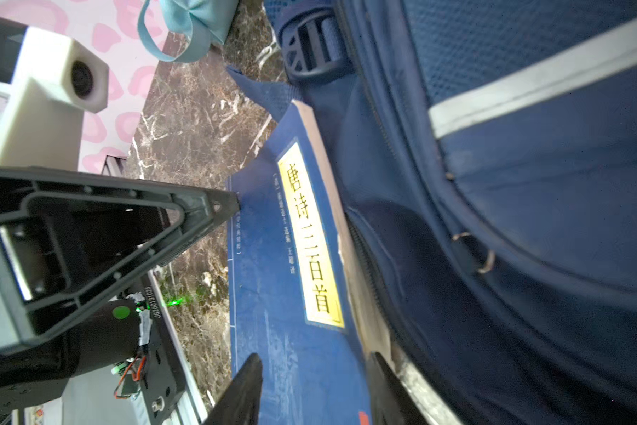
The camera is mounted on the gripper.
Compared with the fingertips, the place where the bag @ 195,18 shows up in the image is higher.
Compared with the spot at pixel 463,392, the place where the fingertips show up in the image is higher.
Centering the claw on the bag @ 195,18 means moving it 10 cm to the left and 14 cm up.
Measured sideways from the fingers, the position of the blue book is 1 cm to the left.
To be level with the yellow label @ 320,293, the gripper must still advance 4 cm.
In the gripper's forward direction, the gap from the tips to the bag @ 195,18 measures 20 cm.
